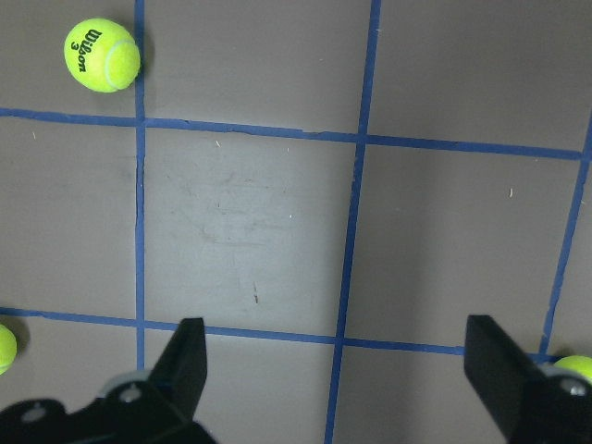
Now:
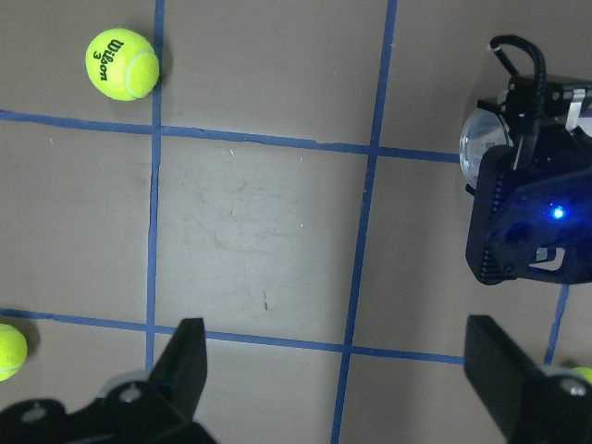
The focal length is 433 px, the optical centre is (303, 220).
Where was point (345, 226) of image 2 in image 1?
[335, 216]
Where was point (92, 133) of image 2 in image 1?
[74, 127]
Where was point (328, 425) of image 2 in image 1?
[323, 417]
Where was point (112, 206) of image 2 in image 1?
[98, 201]
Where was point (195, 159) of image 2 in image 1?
[180, 151]
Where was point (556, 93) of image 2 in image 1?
moved
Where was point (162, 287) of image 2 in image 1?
[151, 282]
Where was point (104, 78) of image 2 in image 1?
[82, 69]
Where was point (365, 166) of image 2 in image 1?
[354, 154]
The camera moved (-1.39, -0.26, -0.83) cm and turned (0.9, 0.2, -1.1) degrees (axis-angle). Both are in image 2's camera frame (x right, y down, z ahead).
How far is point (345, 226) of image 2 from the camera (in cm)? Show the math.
Match in image 1: (335, 216)
Lens distortion: small
Without the rotation = (335, 216) rotated by (-0.9, -0.2, 1.1) degrees = (333, 223)
Disparity in x = 333 - 345 = -12 px
Pixels from centre = 333 - 303 = 30 px
Depth = (focal length * move right - pixels from centre * move ahead) / disparity = (433 * (-1.39) - 30 * (-0.83)) / (-12) = (-601.87 - (-24.9)) / (-12) = -576.97 / (-12) = 48.1 cm
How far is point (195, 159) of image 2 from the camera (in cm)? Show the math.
Match in image 1: (180, 151)
Lens distortion: small
Without the rotation = (180, 151) rotated by (-0.9, -0.2, 1.1) degrees = (180, 156)
Disparity in x = 180 - 195 = -15 px
Pixels from centre = 180 - 303 = -123 px
Depth = (focal length * move right - pixels from centre * move ahead) / disparity = (433 * (-1.39) - (-123) * (-0.83)) / (-15) = (-601.87 - 102.09) / (-15) = -703.96 / (-15) = 46.9 cm
